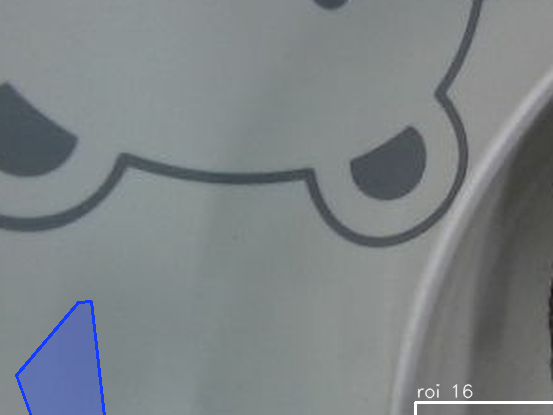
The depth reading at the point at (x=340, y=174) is 18 cm.
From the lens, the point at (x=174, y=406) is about 18 cm away.
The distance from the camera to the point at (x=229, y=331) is 18 cm.
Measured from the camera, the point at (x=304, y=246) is 18 cm away.
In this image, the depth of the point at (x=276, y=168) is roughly 17 cm.
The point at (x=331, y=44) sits 17 cm from the camera.
